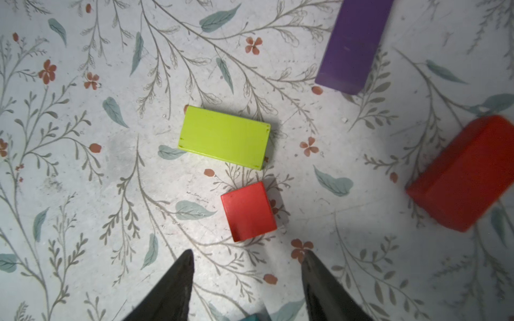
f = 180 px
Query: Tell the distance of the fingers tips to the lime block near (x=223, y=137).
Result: around 7.0 centimetres
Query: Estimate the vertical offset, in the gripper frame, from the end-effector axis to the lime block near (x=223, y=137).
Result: up 4.5 centimetres
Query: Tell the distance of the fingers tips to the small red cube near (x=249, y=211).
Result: around 2.8 centimetres
